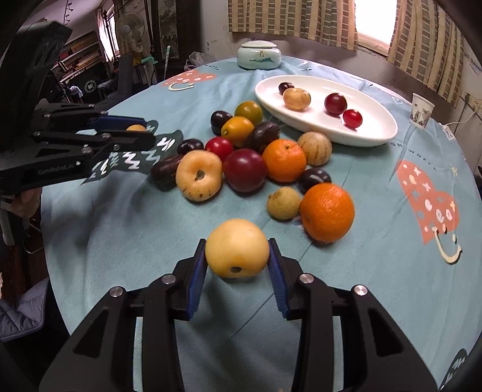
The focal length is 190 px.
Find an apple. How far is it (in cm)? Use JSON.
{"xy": [245, 169], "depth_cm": 15.9}
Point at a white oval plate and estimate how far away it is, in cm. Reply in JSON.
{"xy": [379, 128], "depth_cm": 23.4}
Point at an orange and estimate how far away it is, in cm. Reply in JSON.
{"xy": [327, 208], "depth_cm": 11.9}
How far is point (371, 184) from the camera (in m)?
0.175
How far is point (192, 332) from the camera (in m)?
0.102
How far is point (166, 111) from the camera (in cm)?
29.6
